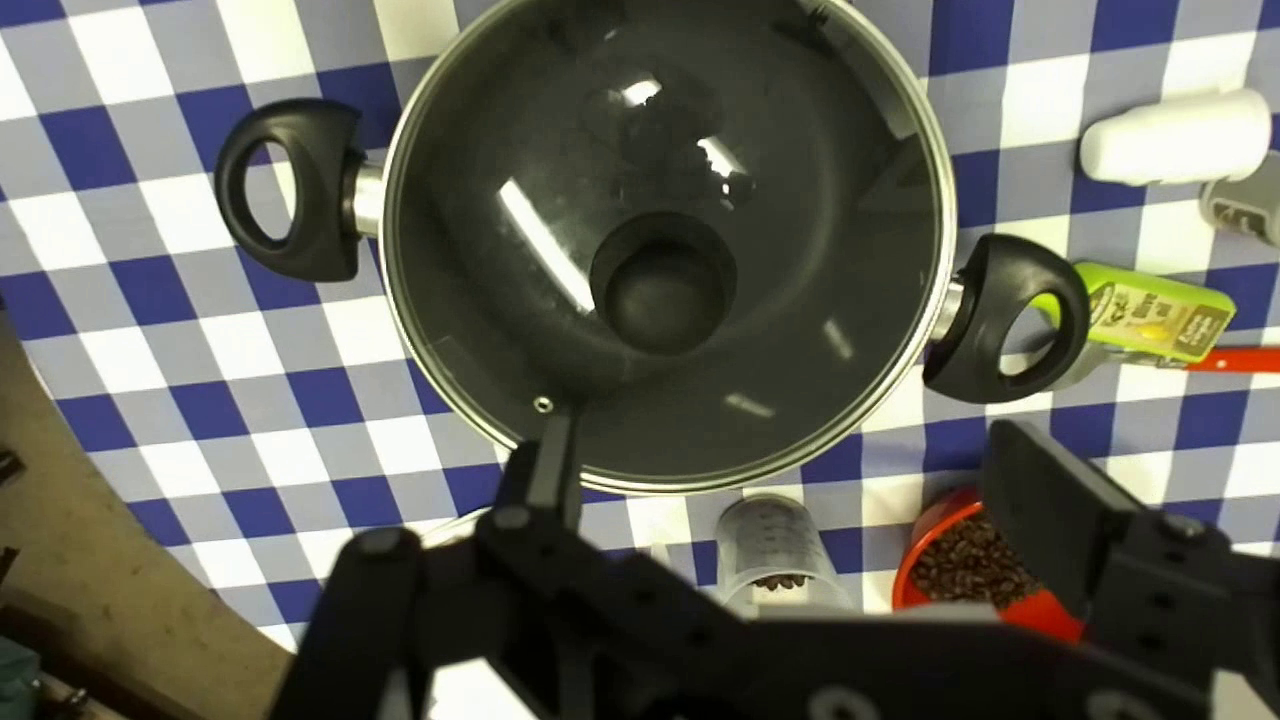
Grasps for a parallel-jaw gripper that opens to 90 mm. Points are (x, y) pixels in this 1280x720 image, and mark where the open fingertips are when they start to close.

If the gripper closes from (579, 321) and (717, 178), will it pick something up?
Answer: Yes

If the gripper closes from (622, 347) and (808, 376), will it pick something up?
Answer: No

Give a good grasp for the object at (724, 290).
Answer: [[567, 258], [763, 283]]

